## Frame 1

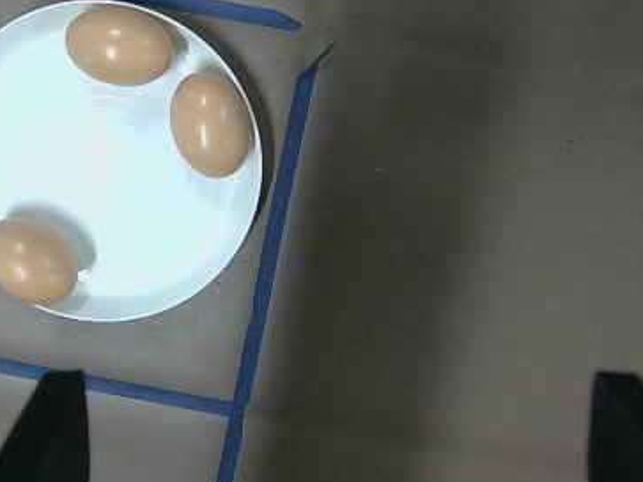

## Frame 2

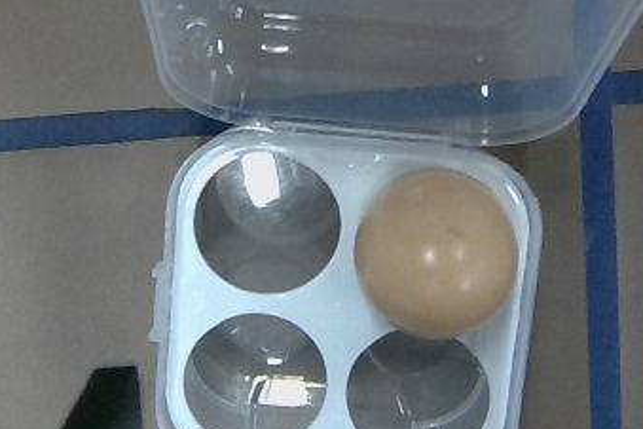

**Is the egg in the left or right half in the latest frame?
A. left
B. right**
B

